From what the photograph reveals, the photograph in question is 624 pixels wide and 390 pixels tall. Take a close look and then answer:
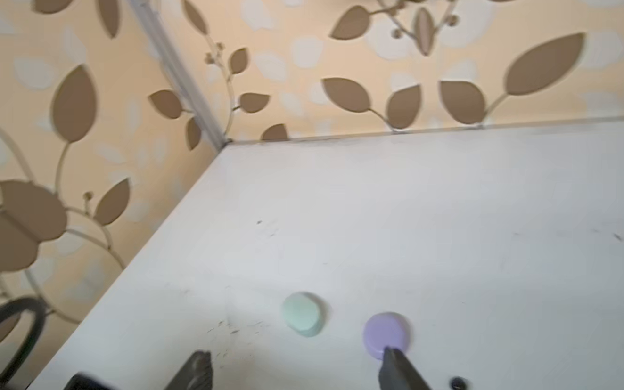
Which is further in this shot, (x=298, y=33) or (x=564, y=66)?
(x=298, y=33)

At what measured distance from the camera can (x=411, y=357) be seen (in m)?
0.361

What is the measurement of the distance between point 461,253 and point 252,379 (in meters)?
0.306

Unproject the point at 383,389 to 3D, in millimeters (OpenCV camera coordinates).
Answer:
(21, 53, 95)

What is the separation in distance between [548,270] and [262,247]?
0.395 metres

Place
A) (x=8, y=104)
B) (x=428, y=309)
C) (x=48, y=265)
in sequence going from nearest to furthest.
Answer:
(x=428, y=309)
(x=8, y=104)
(x=48, y=265)

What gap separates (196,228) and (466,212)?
1.650ft

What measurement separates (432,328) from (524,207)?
0.203m

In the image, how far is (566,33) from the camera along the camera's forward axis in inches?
18.83

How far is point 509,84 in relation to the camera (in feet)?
1.810

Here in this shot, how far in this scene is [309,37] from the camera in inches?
24.62

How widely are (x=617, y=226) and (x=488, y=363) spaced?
218 millimetres

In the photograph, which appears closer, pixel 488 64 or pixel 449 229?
pixel 449 229

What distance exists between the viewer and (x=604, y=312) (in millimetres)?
331

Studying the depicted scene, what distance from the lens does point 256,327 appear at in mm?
449

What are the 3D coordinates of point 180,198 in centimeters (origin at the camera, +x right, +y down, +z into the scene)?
(-36.0, 0.7, 84.7)

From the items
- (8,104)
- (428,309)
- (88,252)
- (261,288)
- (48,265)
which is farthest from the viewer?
(88,252)

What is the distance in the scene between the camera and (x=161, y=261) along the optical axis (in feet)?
2.049

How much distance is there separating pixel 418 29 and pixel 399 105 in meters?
0.145

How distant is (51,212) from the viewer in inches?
23.30

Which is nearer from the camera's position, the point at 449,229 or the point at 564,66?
the point at 449,229

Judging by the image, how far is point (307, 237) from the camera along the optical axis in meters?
0.535

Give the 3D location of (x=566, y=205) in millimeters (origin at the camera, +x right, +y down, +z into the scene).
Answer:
(323, 12, 422)
